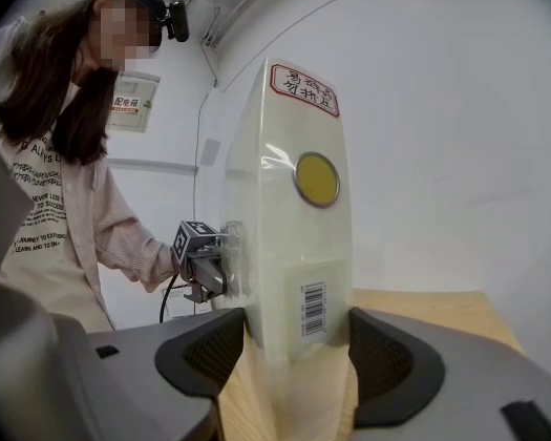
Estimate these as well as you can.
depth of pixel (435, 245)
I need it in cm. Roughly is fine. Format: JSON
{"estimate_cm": 28}
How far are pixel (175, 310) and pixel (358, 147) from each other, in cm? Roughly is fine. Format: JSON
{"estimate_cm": 113}
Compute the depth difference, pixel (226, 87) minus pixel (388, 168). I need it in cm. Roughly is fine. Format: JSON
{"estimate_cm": 58}
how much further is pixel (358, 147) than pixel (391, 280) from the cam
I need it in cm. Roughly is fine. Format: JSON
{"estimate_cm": 6}
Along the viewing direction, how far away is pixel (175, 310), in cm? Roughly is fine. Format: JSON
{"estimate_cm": 74}
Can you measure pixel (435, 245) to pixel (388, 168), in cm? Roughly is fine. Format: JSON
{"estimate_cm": 24}
